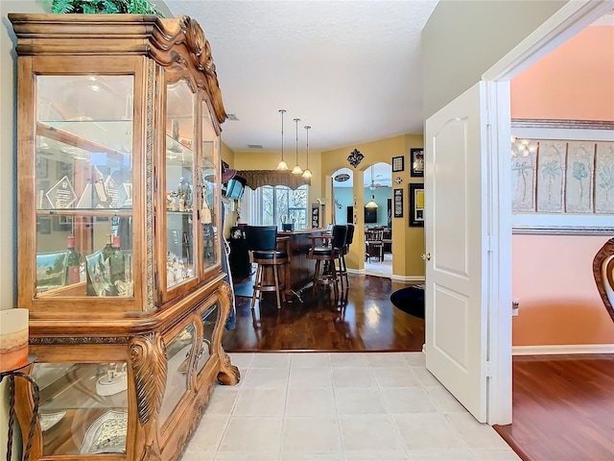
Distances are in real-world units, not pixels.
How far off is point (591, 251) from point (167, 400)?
3505 mm

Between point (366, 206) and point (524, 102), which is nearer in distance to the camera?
point (524, 102)

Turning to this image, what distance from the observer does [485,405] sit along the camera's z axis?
1701 millimetres

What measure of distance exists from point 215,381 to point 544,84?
3636 millimetres

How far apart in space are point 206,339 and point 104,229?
1.06 metres

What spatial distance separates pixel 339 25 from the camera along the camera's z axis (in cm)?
253

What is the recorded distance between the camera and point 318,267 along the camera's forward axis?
4.80 metres

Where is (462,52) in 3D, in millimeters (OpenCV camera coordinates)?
(1052, -1201, 1963)

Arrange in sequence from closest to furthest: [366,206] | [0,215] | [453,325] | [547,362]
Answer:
[0,215] → [453,325] → [547,362] → [366,206]

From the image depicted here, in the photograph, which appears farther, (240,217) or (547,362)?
(240,217)

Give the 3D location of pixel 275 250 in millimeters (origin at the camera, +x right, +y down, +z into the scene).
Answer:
(-430, 271, 4008)

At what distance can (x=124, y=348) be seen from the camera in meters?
1.11

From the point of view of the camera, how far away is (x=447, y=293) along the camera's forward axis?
2061 mm

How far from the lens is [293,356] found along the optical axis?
2.59 m

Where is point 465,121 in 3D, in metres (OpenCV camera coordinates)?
(1.01, -0.69, 1.85)

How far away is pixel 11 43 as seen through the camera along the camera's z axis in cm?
110

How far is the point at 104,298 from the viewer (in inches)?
43.6

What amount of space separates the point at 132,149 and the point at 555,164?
3247 mm

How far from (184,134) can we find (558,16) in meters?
1.78

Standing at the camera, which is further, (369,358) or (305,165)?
(305,165)

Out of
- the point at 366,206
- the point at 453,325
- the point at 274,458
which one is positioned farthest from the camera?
the point at 366,206

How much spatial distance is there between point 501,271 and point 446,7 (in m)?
1.96

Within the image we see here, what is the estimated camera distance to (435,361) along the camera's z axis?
2219 mm
